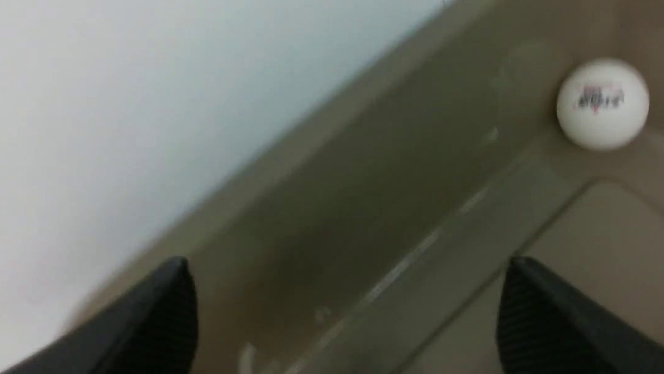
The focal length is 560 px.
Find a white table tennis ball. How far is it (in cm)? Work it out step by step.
Location: (603, 96)
Edges: (602, 58), (602, 150)
Apparent span = 150 - 58 = 92 px
Real span ≈ 4.7 cm
Distance from the camera = focal length · real span / apparent span = 560 · 4.7 / 92 = 28.6 cm
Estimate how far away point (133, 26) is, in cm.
15.4
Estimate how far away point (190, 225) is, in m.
0.205
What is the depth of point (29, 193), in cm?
16.4
